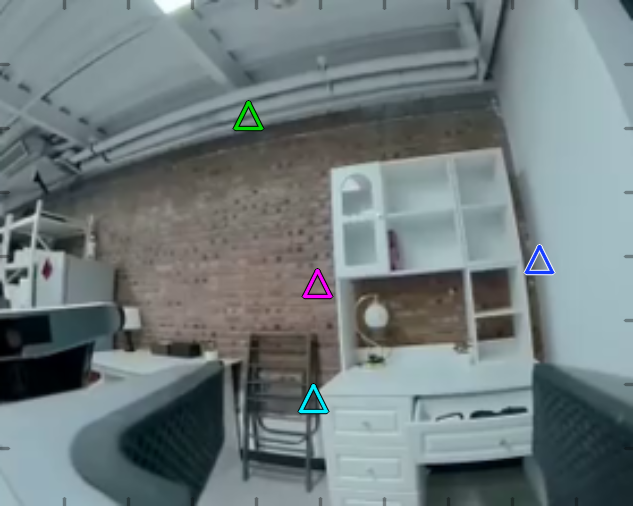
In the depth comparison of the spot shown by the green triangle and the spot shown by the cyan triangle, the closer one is the spot shown by the cyan triangle.
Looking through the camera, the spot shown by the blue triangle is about 4.9 ft away.
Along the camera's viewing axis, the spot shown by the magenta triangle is 6.9 ft out.
